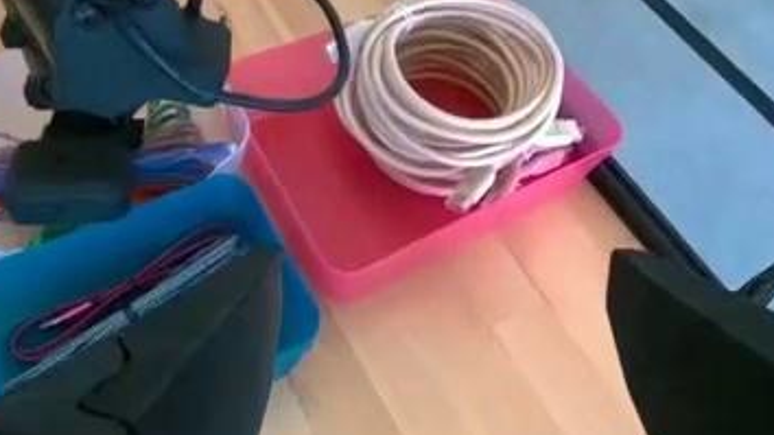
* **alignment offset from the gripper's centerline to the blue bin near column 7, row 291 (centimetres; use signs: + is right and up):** (-23.6, -16.8)
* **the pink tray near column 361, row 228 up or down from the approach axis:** down
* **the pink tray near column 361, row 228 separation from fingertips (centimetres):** 42.1
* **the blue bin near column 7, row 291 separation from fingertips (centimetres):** 39.6
